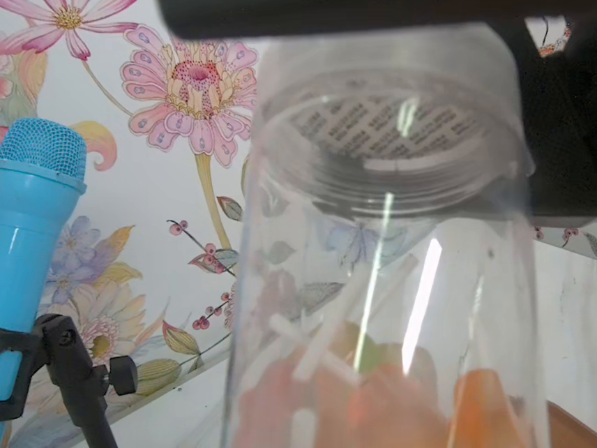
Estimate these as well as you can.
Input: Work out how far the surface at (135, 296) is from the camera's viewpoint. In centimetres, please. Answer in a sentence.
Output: The camera is 54.5 cm from the surface at (135, 296).
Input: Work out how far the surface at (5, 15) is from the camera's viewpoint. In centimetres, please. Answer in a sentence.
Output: The camera is 43.6 cm from the surface at (5, 15).
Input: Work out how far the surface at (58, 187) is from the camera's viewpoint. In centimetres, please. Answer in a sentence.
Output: The camera is 31.0 cm from the surface at (58, 187).
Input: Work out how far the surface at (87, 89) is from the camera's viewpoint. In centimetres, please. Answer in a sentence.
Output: The camera is 47.9 cm from the surface at (87, 89).
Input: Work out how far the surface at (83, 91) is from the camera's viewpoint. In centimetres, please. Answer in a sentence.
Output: The camera is 47.7 cm from the surface at (83, 91).
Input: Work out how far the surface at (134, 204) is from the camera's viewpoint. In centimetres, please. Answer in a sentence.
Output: The camera is 52.4 cm from the surface at (134, 204).
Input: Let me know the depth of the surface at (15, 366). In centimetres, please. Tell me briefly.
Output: 30.0 cm or so.
